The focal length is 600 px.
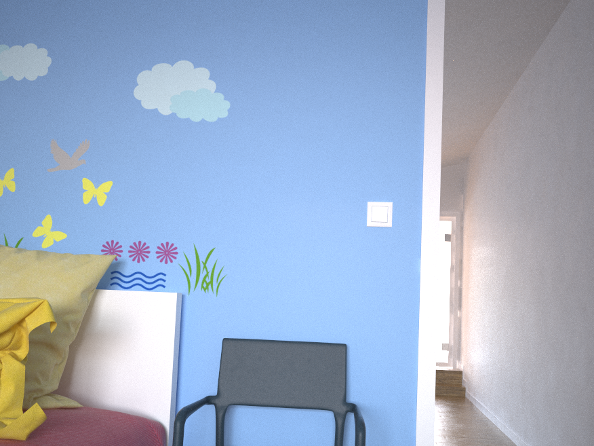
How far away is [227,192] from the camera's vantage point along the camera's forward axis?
201cm

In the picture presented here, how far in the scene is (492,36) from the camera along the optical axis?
14.2 feet

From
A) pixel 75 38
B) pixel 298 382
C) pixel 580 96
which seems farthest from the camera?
pixel 580 96

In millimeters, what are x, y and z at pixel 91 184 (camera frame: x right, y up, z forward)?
(-706, 130, 2072)

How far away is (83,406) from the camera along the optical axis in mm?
1731

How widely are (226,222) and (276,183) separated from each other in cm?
21

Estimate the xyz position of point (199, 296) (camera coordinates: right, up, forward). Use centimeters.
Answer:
(-32, -24, 197)

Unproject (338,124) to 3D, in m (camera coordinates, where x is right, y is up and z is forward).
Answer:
(0.14, 0.32, 1.99)

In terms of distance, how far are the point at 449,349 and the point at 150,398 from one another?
22.6 ft

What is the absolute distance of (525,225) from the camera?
4.87 m

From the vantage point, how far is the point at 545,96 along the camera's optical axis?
4.48m

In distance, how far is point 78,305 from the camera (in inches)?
70.4

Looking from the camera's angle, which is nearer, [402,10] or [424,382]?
[424,382]

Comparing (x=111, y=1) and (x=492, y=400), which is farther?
(x=492, y=400)

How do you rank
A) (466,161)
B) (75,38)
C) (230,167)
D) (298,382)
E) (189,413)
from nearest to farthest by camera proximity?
(189,413) → (298,382) → (230,167) → (75,38) → (466,161)

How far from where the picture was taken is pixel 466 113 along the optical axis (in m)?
6.08

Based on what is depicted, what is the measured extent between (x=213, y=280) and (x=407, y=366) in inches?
26.9

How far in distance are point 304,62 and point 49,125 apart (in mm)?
916

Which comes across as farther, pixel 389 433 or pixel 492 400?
pixel 492 400

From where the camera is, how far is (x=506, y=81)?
534 cm

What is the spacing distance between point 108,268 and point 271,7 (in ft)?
3.42

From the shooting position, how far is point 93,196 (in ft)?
6.78

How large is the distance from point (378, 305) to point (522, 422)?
3.44 m
